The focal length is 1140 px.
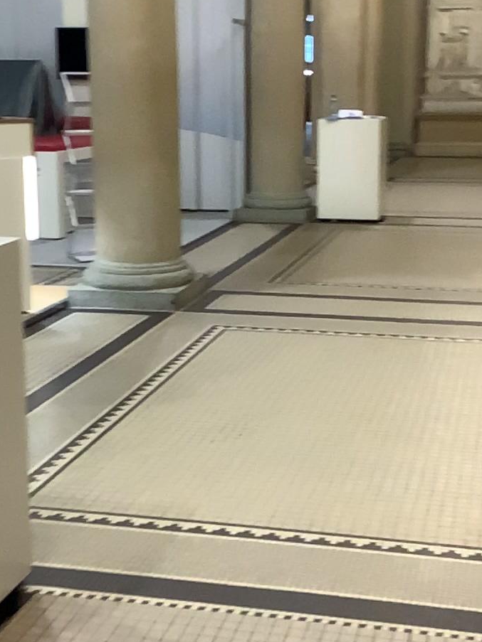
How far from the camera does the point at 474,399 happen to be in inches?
192

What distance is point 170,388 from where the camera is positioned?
198 inches

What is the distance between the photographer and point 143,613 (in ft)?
10.1

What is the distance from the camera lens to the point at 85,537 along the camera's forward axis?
3559 mm

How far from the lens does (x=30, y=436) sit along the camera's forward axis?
4.41 m

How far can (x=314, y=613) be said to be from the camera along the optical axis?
308 cm

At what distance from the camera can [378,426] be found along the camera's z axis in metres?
4.58
